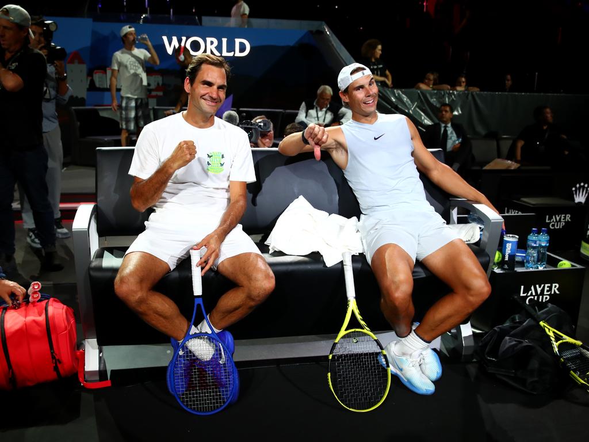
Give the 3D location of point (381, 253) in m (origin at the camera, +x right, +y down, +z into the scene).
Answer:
(0.45, 0.17, 2.65)

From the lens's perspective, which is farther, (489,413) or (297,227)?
(297,227)

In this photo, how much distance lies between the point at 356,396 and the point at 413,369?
12.9 inches

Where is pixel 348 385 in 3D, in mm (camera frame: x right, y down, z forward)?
(266, 814, 2557)

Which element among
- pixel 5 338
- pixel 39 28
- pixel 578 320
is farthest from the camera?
pixel 39 28

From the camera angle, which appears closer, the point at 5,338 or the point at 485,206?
the point at 5,338

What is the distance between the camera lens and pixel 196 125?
2.78m

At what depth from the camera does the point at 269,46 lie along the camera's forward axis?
27.0ft

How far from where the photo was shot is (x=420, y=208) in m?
2.95

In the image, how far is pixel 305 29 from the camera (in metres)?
8.35

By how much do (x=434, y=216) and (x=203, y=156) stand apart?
1325 millimetres

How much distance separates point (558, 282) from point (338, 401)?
1647 millimetres

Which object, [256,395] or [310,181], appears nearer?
[256,395]

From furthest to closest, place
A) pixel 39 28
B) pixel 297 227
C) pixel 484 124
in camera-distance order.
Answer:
pixel 484 124
pixel 39 28
pixel 297 227

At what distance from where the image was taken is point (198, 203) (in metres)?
2.73

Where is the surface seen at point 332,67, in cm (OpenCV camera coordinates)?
(60, -242, 815)

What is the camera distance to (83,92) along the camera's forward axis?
779 cm

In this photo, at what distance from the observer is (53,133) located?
14.6 ft

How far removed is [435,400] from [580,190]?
3987 mm

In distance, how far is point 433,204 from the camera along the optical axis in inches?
129

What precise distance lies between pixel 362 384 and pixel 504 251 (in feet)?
4.31

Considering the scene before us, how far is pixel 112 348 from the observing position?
115 inches

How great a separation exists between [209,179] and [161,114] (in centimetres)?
534
